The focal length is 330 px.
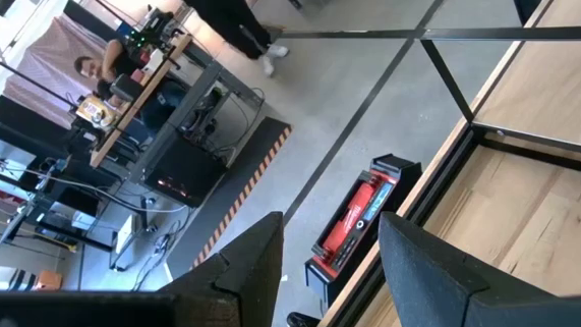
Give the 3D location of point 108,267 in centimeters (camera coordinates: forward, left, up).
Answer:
(381.7, 208.1, -118.9)

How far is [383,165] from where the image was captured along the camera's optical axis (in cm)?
111.2

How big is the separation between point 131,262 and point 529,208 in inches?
148.75

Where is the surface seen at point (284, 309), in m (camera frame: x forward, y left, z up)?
(1.685, 0.030, -0.751)

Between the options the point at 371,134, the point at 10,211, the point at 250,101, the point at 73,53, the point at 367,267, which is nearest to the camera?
the point at 367,267

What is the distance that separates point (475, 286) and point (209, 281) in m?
0.050

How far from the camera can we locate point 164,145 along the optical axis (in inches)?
115.50

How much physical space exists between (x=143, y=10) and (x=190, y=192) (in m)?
2.348

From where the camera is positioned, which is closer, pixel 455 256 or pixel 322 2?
pixel 455 256

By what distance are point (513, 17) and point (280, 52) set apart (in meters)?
2.269

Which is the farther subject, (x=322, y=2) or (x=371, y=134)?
(x=322, y=2)

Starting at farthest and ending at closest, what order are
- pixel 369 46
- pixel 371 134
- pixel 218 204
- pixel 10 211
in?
pixel 10 211
pixel 218 204
pixel 369 46
pixel 371 134

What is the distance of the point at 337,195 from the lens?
6.025 ft

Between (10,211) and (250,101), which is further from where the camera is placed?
(10,211)

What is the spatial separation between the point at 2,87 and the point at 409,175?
13.542 ft

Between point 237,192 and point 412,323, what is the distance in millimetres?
2661

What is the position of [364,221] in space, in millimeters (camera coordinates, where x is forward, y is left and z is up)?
(1061, -242, -189)

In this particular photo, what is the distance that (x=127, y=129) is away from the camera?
303.9 cm

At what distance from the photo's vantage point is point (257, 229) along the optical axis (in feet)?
0.295

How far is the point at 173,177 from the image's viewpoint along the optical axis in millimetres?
2950

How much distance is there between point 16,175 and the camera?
3.404 m

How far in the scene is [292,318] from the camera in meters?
0.431

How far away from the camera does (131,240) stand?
11.817 feet
